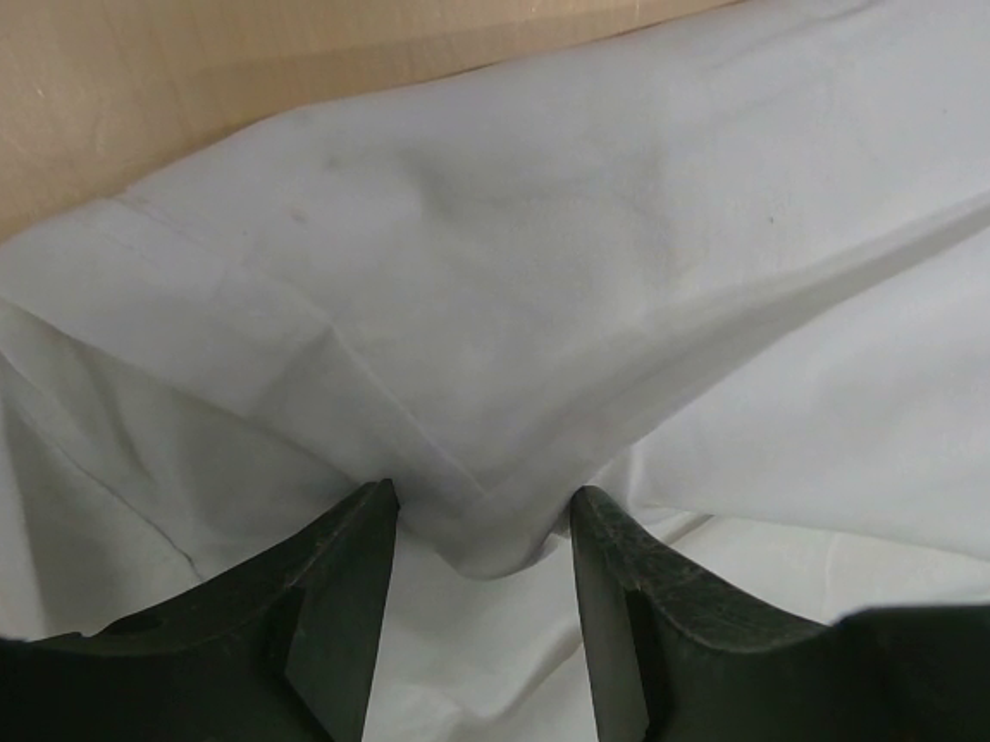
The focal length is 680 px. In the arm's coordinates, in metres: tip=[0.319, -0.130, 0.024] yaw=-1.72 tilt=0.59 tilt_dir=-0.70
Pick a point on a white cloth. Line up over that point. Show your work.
White cloth: at (746, 233)
Where the gripper would land: (469, 478)
Error right in the image ~ 0.067 m
Error up in the image ~ 0.053 m
Image right, in the arm's axes = (cos(yaw), sin(yaw)) = (cos(-1.72), sin(-1.72)) = (-0.149, -0.989)
Image up, in the arm's axes = (-sin(yaw), cos(yaw)) = (0.989, -0.149)
Move = error right * image right + error up * image up = 0.067 * (-0.149, -0.989) + 0.053 * (0.989, -0.149) = (0.042, -0.074) m
Target = tip + move = (0.319, -0.130) + (0.042, -0.074) = (0.361, -0.204) m
Distance to move = sqrt(0.042**2 + (-0.074)**2) = 0.085 m
Lined up before moving (within 0.02 m)? 0.085 >= 0.02, so no
